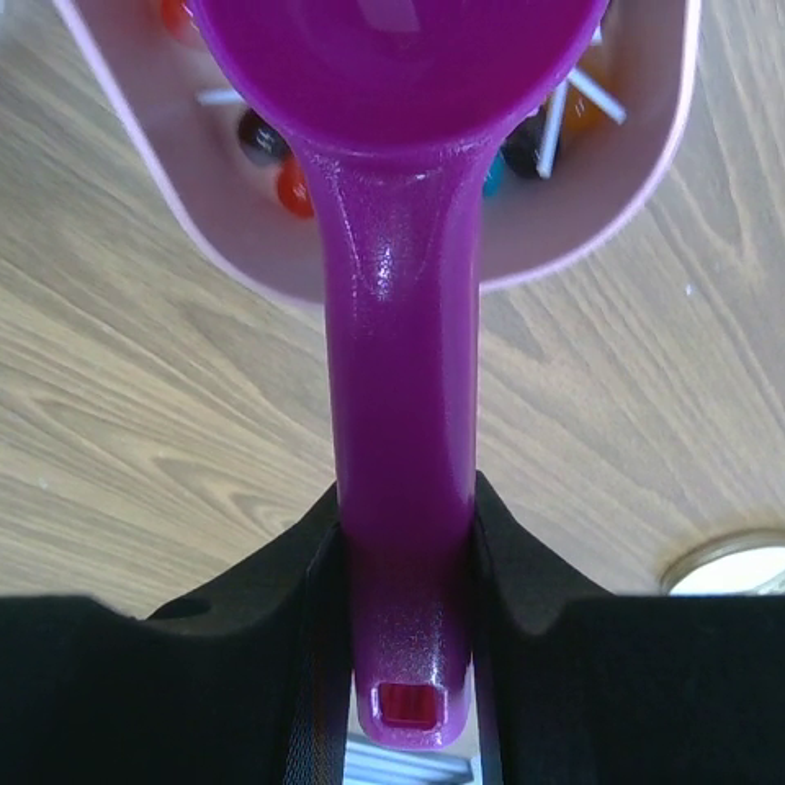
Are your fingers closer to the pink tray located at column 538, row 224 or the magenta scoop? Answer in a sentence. Of the pink tray and the magenta scoop, the manipulator's fingertips sit nearer to the pink tray.
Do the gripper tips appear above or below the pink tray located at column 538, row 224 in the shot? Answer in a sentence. In the shot, the gripper tips are below the pink tray located at column 538, row 224.
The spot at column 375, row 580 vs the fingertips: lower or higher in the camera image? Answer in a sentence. The spot at column 375, row 580 is lower in the camera image.
